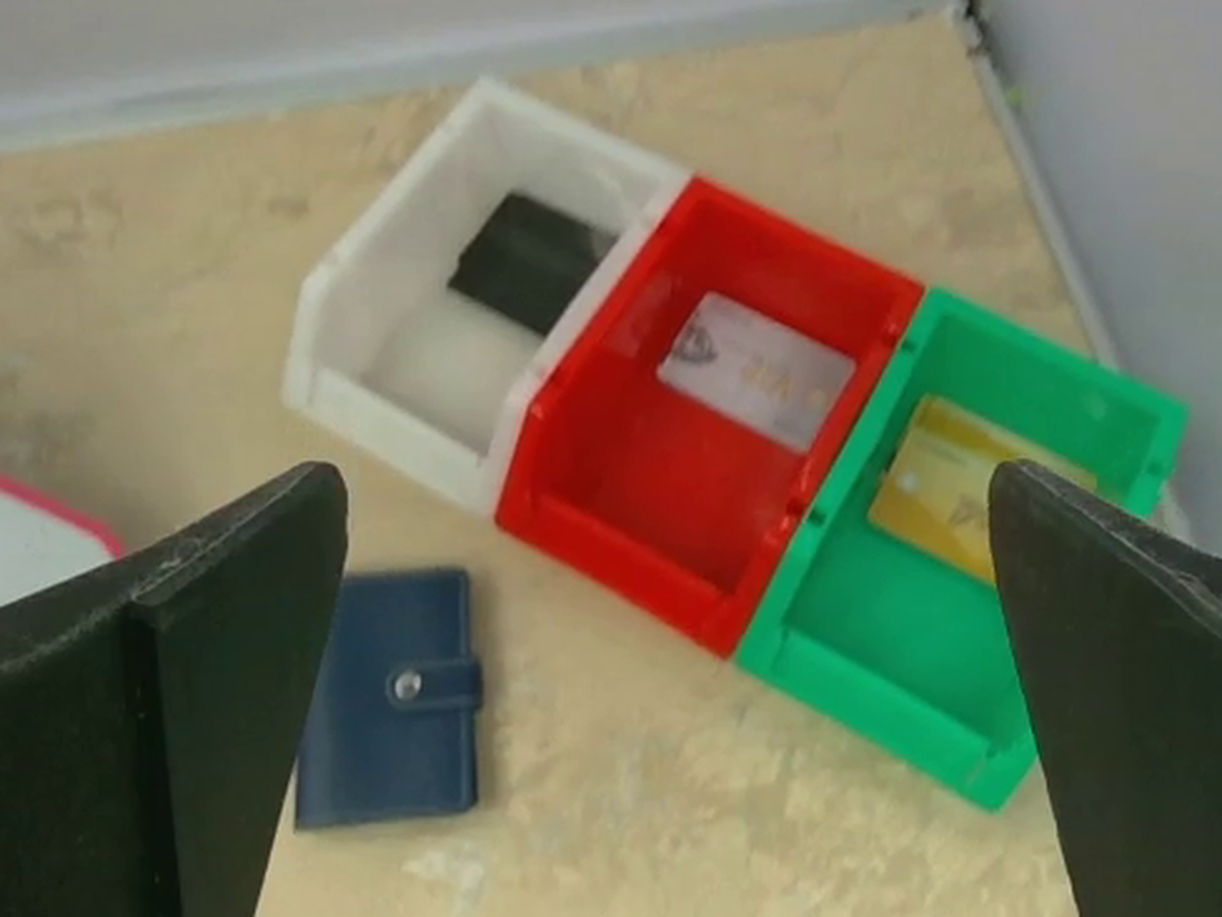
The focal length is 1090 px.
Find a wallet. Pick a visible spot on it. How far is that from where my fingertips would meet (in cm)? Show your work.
Where the fingertips would meet: pixel (664, 482), depth ≈ 15.0 cm
Wallet: pixel (386, 765), depth ≈ 44.6 cm
Ahead = object depth - fingertip depth = 44.6 - 15.0 = 29.6 cm
Right of the fingertips ≈ -11.8 cm
Down from the fingertips ≈ 14.7 cm
Straight-line distance = sqrt(ahead^2 + right^2 + down^2) = sqrt(29.6^2 + (-11.8)^2 + 14.7^2) = 35.1 cm
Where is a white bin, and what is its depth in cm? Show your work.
Pixel: (416, 372)
Opposite edges: (368, 449), (564, 113)
Size in pixels = sqrt((564 - 368)^2 + (449 - 113)^2) = 389 px
Real size ≈ 18.3 cm
Distance = focal length * real size / size in pixels = 1090 * 18.3 / 389 = 51.3 cm
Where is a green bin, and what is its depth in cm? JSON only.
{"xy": [872, 640], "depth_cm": 48.5}
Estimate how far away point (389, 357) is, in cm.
55.1
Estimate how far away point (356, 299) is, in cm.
50.9
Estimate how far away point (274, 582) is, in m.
0.121
